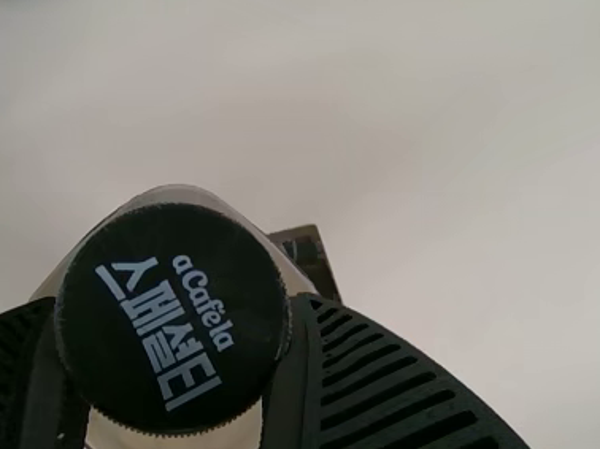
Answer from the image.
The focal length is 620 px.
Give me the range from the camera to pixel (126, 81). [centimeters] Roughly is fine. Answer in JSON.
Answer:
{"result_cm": 35}
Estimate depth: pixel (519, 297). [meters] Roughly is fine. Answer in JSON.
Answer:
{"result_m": 0.37}
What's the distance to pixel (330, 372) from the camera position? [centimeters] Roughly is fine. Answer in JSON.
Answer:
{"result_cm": 10}
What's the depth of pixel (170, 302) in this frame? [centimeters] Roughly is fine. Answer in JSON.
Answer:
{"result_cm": 10}
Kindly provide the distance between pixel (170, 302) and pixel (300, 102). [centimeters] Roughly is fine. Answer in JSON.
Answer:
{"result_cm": 29}
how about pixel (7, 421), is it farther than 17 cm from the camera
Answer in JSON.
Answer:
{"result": false}
